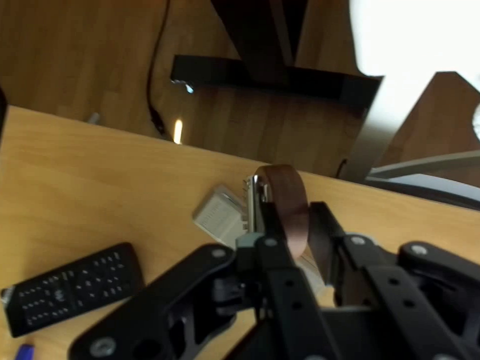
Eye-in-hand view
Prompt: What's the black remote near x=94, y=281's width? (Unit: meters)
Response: About 0.053 meters across.

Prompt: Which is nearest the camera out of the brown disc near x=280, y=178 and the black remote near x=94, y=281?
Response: The brown disc is closer to the camera.

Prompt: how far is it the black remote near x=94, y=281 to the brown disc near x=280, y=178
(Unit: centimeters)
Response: It comes to 27.4 centimeters.

